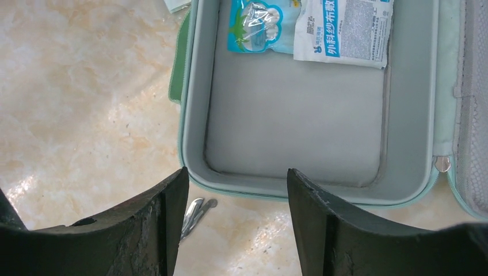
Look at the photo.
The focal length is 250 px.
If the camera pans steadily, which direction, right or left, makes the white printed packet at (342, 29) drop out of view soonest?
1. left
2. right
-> 1
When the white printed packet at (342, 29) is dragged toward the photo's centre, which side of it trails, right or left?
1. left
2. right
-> 2
